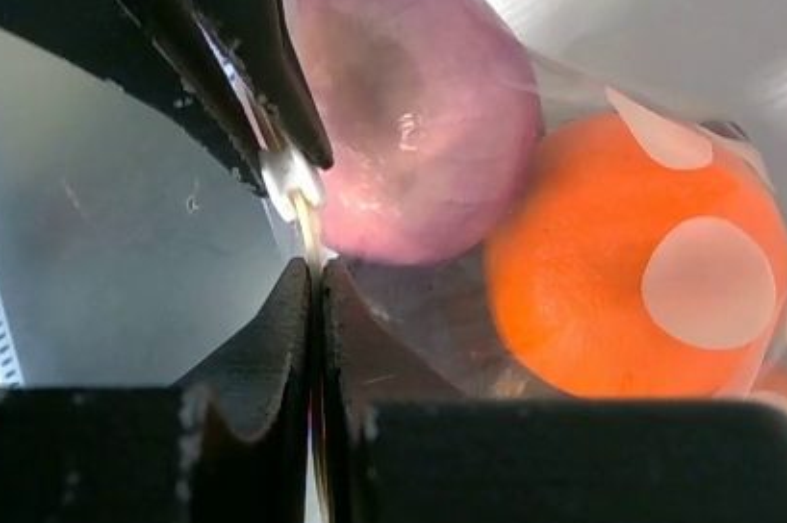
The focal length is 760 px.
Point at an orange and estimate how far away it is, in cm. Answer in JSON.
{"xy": [639, 268], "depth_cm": 18.1}
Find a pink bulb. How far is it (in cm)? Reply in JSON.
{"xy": [420, 81], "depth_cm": 17.6}
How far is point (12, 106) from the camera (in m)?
0.61
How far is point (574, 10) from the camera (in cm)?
31.5
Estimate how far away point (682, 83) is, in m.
0.29
